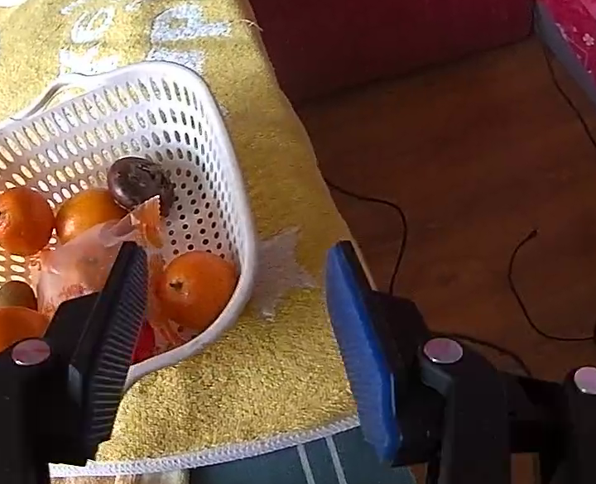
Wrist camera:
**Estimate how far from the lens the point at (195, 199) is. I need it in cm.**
29.7 cm

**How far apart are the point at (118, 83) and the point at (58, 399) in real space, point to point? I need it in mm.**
229 mm

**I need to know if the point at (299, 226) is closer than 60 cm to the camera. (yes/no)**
Yes

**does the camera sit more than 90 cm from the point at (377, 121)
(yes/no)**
Yes

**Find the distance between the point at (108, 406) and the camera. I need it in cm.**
8.2 cm

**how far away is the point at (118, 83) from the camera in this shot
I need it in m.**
0.261 m

